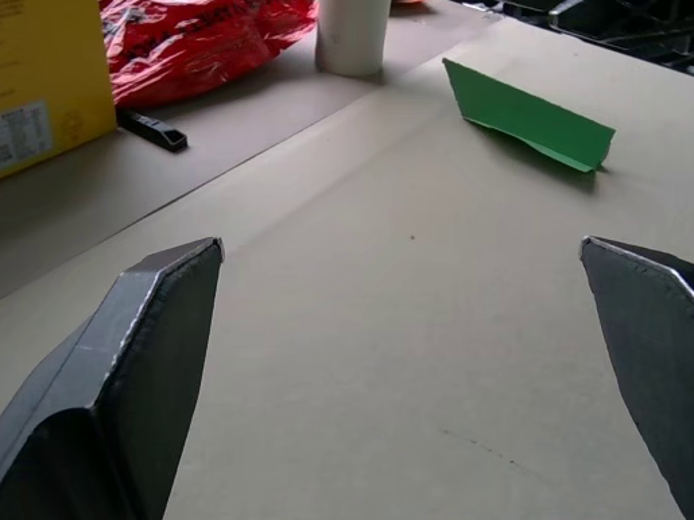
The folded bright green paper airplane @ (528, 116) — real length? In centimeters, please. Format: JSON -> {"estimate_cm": 11.8}
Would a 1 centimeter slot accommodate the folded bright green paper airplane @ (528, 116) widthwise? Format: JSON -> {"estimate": false}
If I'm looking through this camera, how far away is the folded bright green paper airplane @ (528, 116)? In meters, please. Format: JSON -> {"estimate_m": 0.374}
